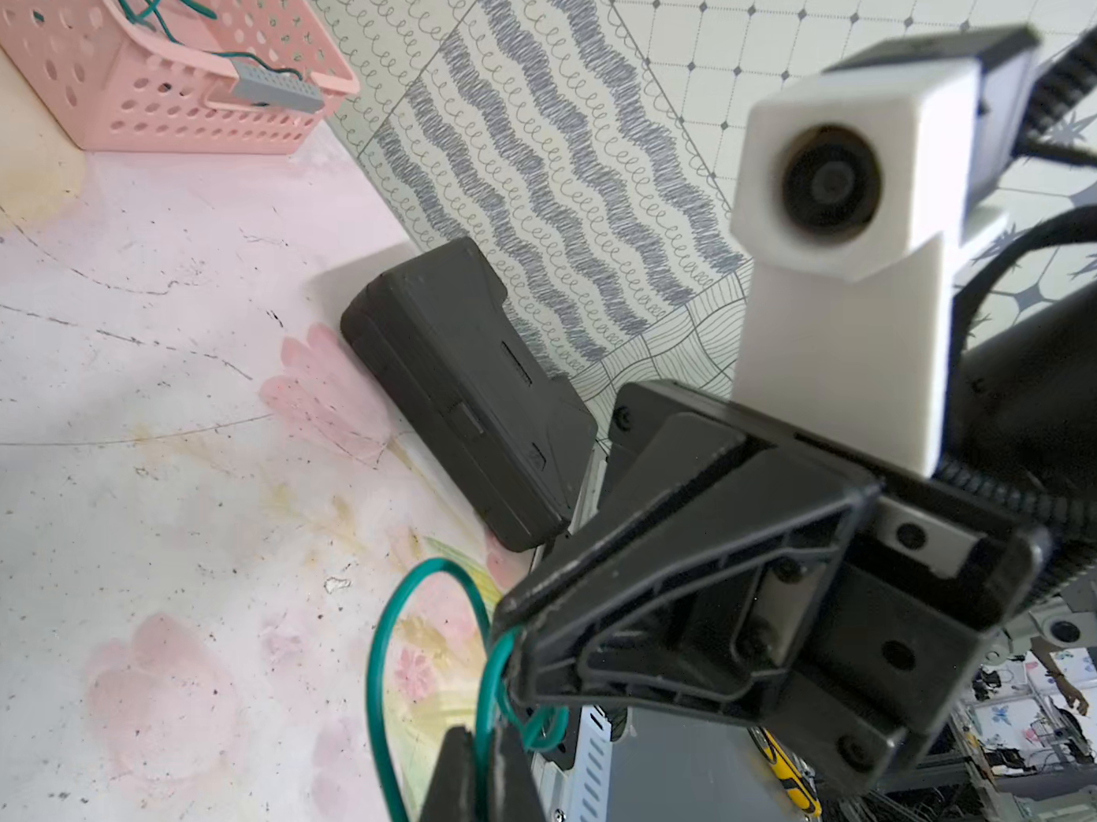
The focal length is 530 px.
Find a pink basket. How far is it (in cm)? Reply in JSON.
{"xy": [135, 93], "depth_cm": 28.6}
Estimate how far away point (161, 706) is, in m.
0.219
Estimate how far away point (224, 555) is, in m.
0.266
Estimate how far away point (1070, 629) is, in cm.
60.4
